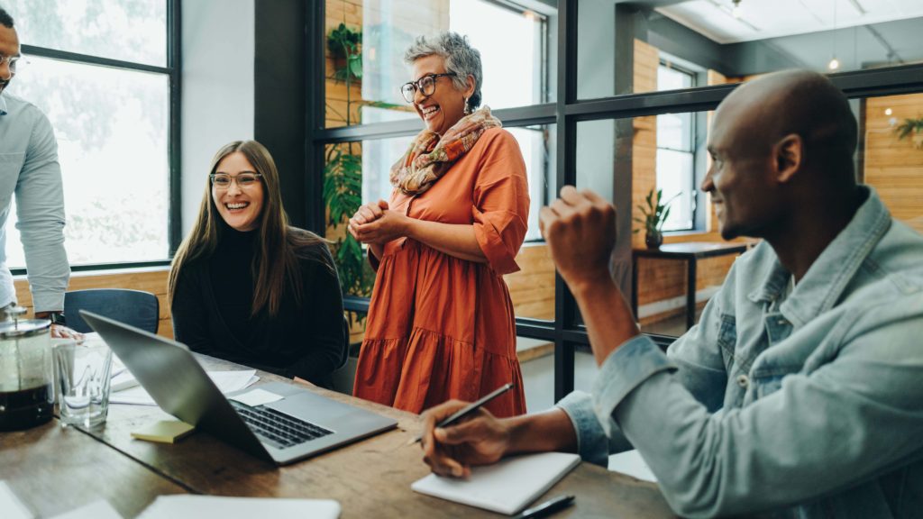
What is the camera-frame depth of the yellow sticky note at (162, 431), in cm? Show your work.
Opposite edges: (130, 435), (194, 428)
True span across the line of sight ≈ 11.0 cm
Apparent span = √((194 - 130)² + (435 - 428)²) = 64 px
Focal length ≈ 680 px
Distance from the camera = focal length · true span / apparent span = 680 · 11.0 / 64 = 116.9 cm
